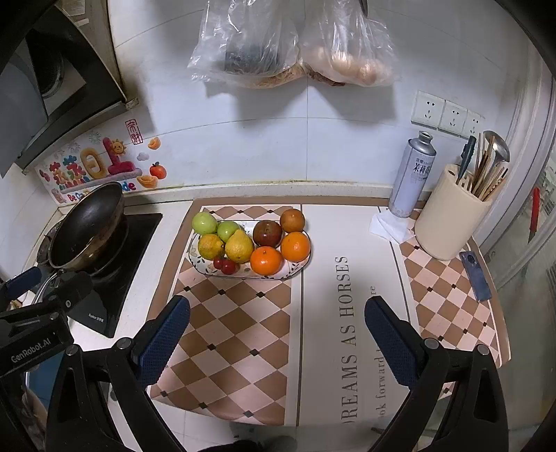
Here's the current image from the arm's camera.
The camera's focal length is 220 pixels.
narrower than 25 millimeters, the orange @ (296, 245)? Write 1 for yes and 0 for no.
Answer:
0
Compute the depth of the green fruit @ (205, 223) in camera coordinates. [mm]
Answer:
Its depth is about 470 millimeters.
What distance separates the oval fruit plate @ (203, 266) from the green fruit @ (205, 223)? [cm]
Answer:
About 9.6 centimeters, straight-line.
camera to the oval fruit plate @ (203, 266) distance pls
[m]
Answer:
Depth: 0.461 meters.
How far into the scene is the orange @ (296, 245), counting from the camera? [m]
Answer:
Approximately 0.425 meters.
